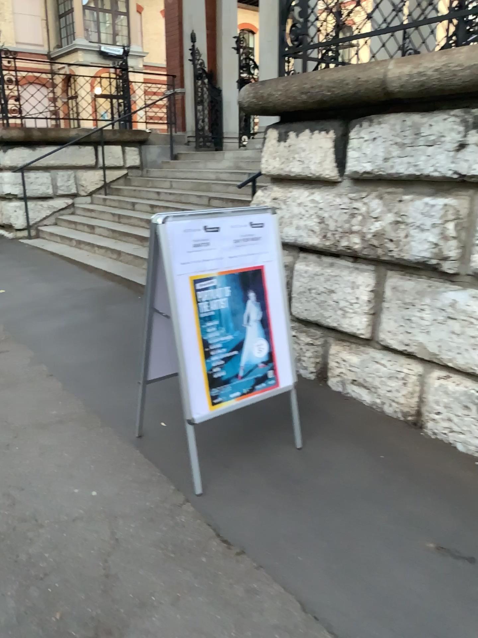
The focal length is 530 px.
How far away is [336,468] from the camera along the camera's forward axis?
2459 mm

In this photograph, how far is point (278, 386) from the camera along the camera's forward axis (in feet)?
8.24

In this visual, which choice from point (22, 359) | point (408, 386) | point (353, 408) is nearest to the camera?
point (408, 386)

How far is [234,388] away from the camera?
2389mm

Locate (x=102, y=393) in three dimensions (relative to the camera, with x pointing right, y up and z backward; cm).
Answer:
(-81, -49, -316)

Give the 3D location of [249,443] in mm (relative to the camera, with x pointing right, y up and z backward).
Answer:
(55, -658, -2652)

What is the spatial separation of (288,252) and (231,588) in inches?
85.1

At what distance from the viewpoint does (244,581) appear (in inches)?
72.0

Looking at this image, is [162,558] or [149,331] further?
[149,331]

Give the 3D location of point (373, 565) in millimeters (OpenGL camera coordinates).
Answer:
(485, -907, -1896)

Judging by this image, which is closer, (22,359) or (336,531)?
(336,531)

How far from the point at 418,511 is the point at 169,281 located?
1.39 m

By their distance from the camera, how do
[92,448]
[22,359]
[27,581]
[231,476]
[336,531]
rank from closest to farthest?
[27,581] → [336,531] → [231,476] → [92,448] → [22,359]

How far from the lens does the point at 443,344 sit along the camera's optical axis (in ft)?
8.68

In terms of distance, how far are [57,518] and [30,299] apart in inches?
122

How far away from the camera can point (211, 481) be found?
2.36 meters

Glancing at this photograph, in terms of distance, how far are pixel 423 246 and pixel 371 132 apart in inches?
27.6

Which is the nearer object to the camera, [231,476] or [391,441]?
[231,476]

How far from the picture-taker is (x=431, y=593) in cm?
179

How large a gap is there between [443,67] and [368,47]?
2.07ft

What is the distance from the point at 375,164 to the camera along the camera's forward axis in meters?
2.83

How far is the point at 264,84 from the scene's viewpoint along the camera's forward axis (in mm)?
3344

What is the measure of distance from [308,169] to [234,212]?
1.05 meters
